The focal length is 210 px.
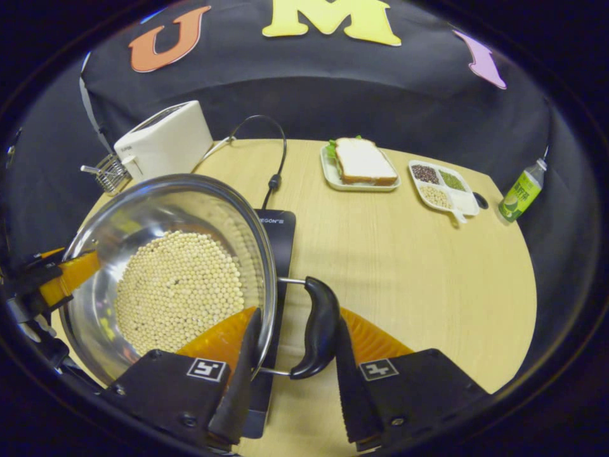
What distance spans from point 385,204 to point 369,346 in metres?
0.31

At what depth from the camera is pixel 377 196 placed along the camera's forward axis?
36.5 centimetres

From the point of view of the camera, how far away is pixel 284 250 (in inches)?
9.12

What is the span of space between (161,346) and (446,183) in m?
0.59

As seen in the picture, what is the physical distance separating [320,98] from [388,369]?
0.63 meters

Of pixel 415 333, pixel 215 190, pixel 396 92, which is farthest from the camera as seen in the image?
pixel 396 92

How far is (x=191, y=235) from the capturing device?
0.22 metres

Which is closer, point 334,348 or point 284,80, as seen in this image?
point 334,348

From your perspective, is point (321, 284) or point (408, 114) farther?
point (408, 114)

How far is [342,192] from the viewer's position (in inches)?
14.57

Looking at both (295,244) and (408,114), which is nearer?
(295,244)

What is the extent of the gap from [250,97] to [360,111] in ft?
1.03

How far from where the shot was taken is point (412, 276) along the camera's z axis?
26.4cm

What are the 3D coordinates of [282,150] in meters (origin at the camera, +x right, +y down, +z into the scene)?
(-0.051, -0.219, 0.466)

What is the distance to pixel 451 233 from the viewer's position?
0.31m

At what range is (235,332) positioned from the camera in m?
0.10

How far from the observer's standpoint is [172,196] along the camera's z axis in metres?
0.20

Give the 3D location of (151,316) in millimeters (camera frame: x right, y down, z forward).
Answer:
(-171, 112, 162)

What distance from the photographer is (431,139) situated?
20.04 inches

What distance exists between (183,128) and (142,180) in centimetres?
15.4

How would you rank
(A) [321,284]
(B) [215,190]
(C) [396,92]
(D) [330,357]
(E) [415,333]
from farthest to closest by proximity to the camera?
(C) [396,92]
(E) [415,333]
(B) [215,190]
(A) [321,284]
(D) [330,357]

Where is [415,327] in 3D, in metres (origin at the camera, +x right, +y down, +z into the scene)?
(0.152, 0.149, 0.215)

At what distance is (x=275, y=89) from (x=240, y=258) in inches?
20.71
